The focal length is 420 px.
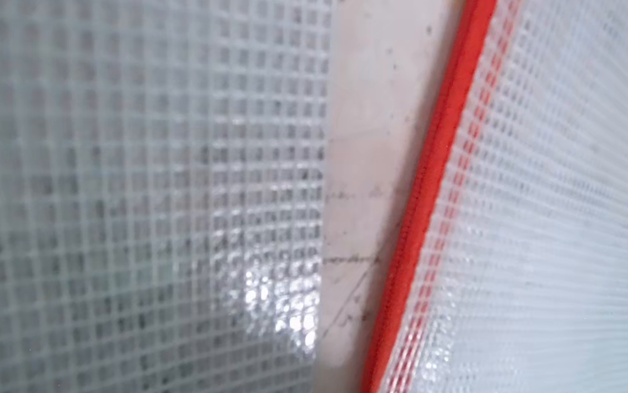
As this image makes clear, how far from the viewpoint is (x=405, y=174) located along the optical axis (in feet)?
0.270

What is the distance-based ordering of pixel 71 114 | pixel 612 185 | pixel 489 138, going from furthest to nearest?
pixel 612 185 > pixel 489 138 > pixel 71 114

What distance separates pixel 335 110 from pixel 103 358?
50 mm

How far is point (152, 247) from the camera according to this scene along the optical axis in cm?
6.5

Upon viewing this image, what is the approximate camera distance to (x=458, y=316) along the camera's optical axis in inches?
3.88

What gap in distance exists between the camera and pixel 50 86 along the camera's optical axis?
0.181ft

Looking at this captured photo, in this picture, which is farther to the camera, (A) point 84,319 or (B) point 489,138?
(B) point 489,138

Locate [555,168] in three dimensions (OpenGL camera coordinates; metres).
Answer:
(0.062, 0.007, -0.100)

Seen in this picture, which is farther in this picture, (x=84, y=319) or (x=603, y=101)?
(x=603, y=101)

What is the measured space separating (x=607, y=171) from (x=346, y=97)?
90mm

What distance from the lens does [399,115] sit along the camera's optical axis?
0.257 ft

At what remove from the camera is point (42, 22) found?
5.4 cm

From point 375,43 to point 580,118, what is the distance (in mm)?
64

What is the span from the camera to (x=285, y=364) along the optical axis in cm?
8.0

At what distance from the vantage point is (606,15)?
97 mm

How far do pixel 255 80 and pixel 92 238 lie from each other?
0.100 feet

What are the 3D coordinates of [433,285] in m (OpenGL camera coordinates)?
(0.027, -0.019, -0.092)

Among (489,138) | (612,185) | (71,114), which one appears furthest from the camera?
(612,185)

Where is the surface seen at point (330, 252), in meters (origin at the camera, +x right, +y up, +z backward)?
(0.004, -0.010, -0.079)

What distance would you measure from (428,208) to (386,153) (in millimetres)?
15

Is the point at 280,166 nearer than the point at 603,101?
Yes

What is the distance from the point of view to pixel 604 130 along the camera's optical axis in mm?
107

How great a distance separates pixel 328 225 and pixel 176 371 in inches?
1.32
